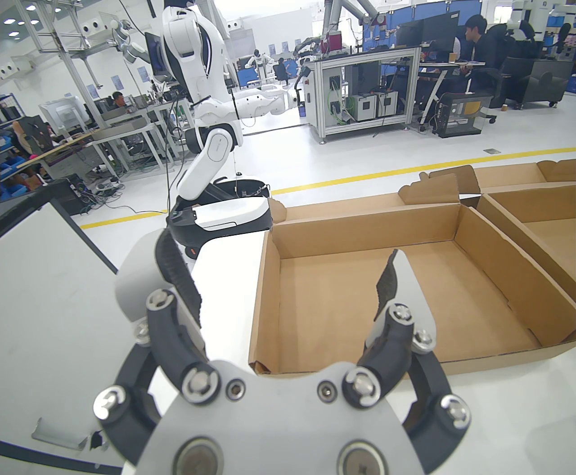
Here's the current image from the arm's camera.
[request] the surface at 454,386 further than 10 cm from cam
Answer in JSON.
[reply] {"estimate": true}
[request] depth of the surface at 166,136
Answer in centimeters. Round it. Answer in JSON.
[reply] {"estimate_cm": 321}
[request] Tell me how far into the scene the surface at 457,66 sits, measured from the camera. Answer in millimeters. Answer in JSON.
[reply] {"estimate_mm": 2074}
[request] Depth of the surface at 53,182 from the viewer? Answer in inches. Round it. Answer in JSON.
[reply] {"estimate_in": 95}
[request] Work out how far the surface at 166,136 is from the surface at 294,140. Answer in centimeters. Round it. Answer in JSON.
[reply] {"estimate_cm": 197}
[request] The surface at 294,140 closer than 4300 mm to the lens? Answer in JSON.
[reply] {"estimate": true}
